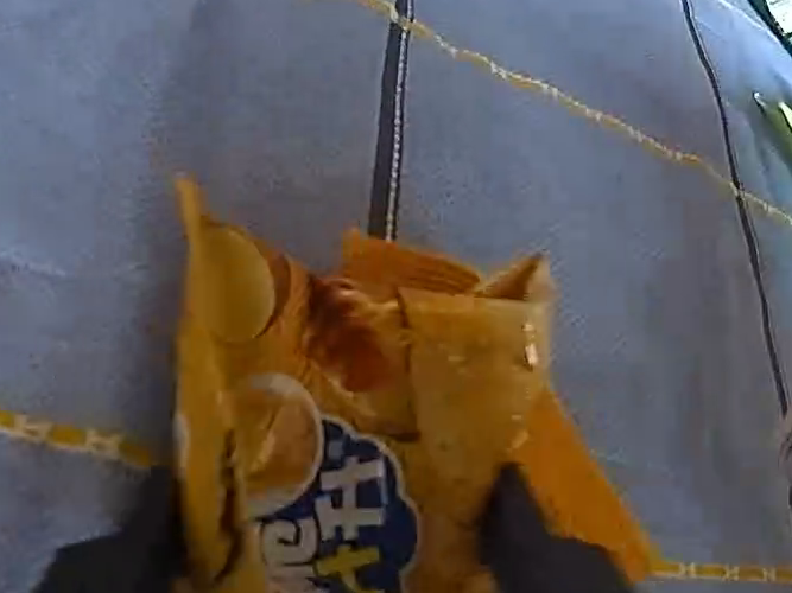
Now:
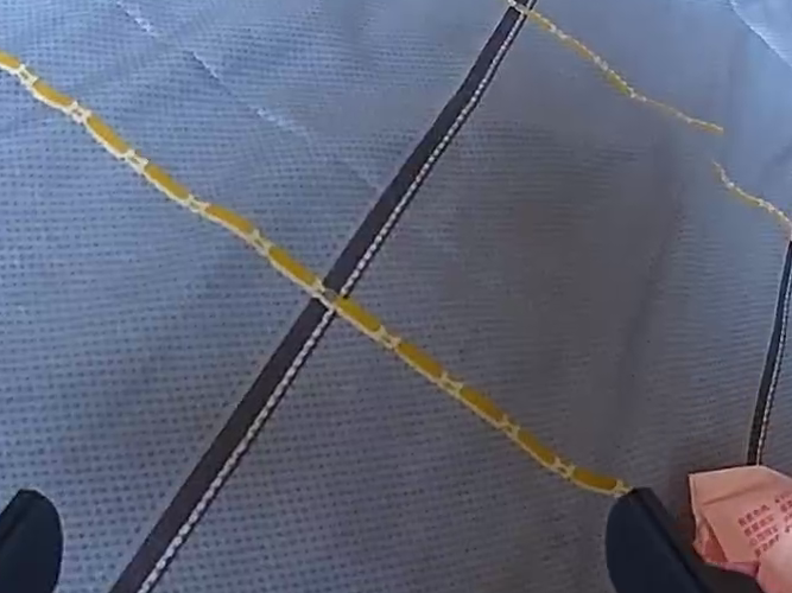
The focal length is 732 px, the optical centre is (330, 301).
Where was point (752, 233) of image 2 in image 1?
[330, 30]
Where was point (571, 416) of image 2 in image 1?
[33, 354]
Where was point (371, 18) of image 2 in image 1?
out of view
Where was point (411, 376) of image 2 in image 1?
out of view
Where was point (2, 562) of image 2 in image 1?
on the gripper
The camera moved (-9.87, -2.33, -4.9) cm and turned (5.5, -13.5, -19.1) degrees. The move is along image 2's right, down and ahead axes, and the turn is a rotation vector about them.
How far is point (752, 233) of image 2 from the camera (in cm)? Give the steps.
Match in image 1: (330, 30)
Lens distortion: too large to triangulate
Estimated depth ≈ 26.0 cm
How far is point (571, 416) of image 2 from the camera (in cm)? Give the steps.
Match in image 1: (33, 354)
Lens distortion: too large to triangulate
Estimated depth ≈ 20.0 cm
